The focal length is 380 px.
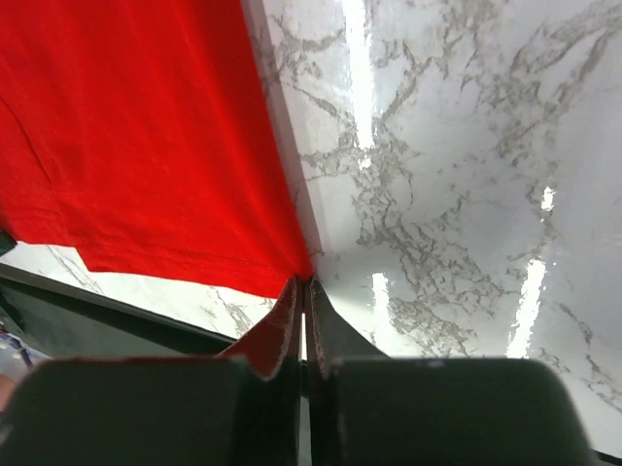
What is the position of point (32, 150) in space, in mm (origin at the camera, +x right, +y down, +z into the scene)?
(-134, -40, 182)

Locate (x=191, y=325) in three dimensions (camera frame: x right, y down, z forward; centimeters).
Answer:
(-7.3, 5.7, 23.5)

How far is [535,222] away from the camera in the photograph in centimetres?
9.8

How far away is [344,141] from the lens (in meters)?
0.108

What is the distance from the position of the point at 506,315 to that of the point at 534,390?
0.322ft

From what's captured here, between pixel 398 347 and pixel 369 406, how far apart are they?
12.9 cm

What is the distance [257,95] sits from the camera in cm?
11.1

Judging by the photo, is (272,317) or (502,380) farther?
(272,317)

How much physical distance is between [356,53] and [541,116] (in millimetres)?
45

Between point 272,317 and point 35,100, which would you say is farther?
point 35,100

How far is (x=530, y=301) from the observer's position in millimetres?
113

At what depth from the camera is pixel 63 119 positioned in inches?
6.11

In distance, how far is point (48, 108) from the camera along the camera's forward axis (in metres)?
0.155

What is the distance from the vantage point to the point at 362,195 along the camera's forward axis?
0.117m

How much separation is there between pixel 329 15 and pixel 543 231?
77 mm

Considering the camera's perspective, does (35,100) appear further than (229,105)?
Yes

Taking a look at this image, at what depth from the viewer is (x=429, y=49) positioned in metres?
0.085
